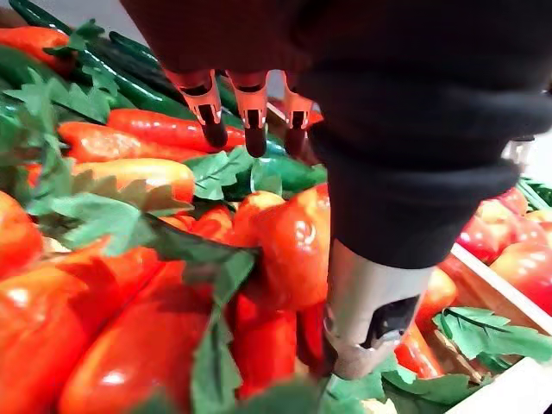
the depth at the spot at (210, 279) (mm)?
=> 111 millimeters from the camera.
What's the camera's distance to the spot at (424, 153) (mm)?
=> 53 millimeters.
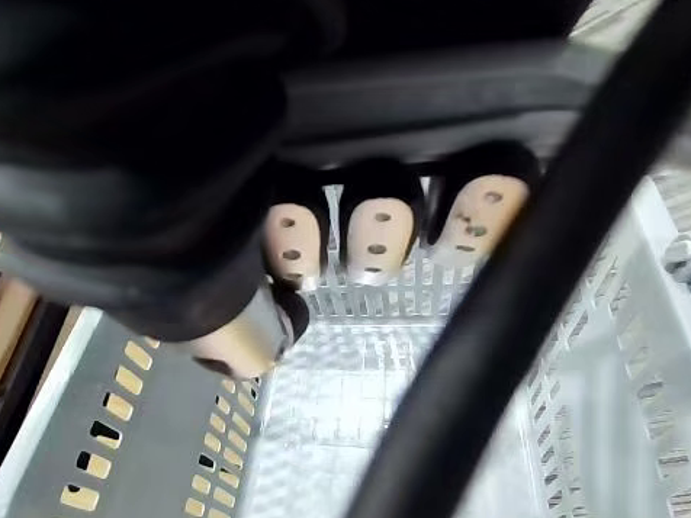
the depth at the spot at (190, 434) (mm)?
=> 252 millimeters from the camera.
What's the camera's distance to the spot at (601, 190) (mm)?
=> 51 millimeters.
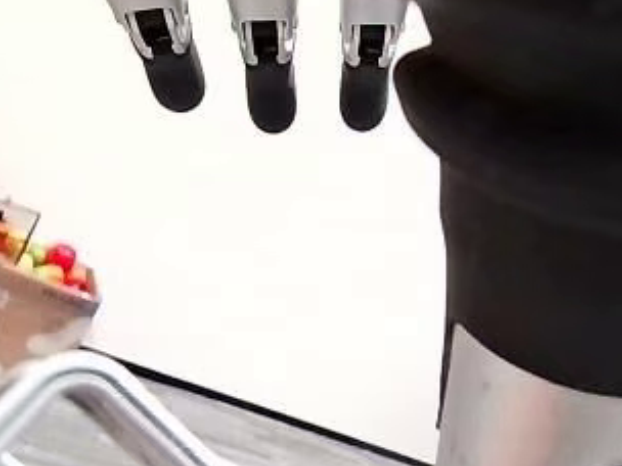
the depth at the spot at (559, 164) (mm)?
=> 66 millimeters from the camera.
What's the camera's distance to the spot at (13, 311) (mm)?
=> 1503 millimeters.
